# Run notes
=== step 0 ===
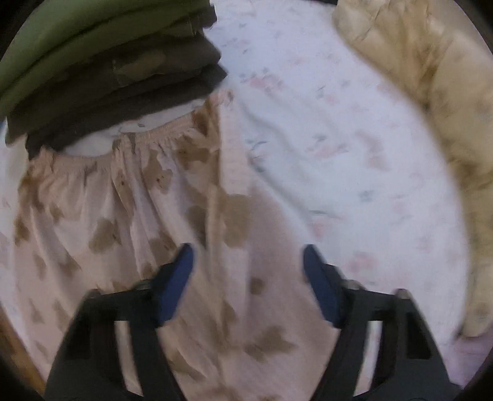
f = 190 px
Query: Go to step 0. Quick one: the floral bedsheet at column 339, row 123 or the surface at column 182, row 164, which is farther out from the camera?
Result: floral bedsheet at column 339, row 123
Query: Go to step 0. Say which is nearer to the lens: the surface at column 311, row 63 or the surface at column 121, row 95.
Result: surface at column 121, row 95
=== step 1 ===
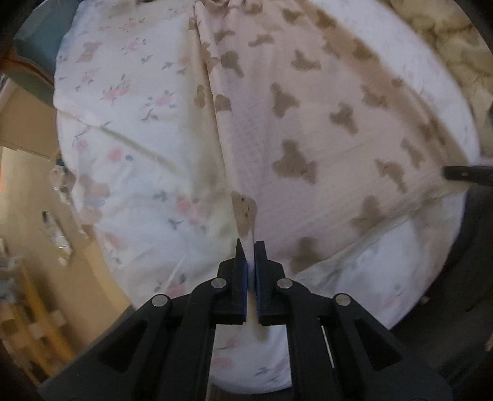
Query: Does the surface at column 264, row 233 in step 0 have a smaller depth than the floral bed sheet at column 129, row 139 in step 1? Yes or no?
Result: yes
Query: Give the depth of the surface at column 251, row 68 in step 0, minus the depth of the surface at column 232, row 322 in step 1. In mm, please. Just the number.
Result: 161
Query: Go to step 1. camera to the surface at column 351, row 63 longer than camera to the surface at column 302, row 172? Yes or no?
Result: yes
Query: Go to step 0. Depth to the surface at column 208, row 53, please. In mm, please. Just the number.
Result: 156
